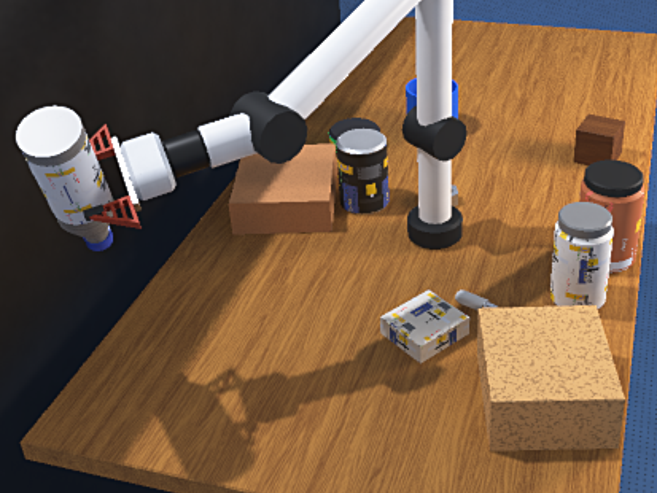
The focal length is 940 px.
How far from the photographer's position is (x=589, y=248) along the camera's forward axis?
43.61 inches

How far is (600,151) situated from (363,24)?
0.568 metres

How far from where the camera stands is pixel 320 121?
1646mm

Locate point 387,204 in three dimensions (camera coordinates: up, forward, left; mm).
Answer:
(63, 1401, -89)

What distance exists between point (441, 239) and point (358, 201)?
15.0 cm

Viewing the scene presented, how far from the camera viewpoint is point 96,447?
104.6 cm

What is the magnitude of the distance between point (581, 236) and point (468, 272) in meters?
0.196

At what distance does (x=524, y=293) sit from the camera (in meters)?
1.212

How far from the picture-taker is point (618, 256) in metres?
1.211

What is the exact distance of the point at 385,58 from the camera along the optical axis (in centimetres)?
185.6

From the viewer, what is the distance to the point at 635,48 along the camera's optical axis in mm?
1821

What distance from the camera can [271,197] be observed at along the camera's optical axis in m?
1.343

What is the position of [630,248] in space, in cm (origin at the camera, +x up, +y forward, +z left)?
(-0.3, 121.2, -39.5)

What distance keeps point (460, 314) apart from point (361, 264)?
0.193 metres

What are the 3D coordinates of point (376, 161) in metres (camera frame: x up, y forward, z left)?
(0.122, 1.340, -0.069)

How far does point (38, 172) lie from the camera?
895mm

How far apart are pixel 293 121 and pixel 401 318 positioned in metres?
0.304
